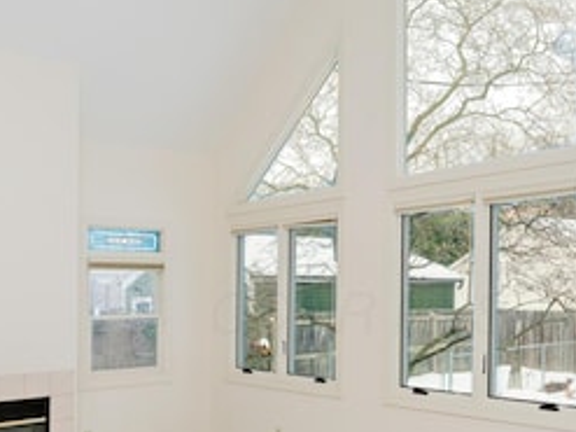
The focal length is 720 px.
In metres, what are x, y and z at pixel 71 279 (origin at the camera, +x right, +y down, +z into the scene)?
(-1.61, 0.50, 5.57)

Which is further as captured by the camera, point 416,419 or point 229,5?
point 229,5

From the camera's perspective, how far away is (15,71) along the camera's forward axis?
5.45 m

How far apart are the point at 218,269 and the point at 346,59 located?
2.39 metres

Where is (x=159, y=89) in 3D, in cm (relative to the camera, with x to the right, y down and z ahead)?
(-103, -101, 628)

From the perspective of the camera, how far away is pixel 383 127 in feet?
17.6

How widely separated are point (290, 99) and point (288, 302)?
5.73 feet

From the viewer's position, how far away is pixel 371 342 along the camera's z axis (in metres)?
5.29

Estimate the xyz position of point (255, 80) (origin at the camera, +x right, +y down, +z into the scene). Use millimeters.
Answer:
(-261, -1182, 6733)

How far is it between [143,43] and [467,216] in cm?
286

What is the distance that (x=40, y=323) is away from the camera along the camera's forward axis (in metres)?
5.41

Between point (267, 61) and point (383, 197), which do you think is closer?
point (383, 197)

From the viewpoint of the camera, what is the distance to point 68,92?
5667 mm

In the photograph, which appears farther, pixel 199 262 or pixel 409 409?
pixel 199 262

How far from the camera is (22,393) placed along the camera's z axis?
5.29 m

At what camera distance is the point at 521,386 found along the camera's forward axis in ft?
14.3

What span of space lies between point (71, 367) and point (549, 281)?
357 cm

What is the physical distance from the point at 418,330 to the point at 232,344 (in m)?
2.27

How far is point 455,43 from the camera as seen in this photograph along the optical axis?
5109mm

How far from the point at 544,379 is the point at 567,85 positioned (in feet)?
5.92

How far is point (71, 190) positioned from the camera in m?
5.60
